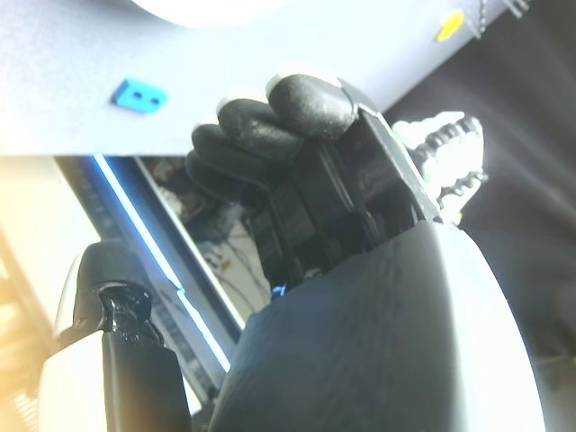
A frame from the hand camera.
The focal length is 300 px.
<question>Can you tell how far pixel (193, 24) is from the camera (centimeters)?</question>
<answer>approx. 24.6 centimeters</answer>
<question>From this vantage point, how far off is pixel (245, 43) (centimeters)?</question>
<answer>approx. 30.1 centimeters</answer>
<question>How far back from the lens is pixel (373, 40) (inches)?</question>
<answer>approx. 17.3 inches</answer>
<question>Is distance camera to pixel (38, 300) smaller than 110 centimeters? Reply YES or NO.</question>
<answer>YES</answer>
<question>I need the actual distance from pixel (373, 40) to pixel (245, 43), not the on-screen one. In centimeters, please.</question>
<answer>approx. 23.3 centimeters</answer>
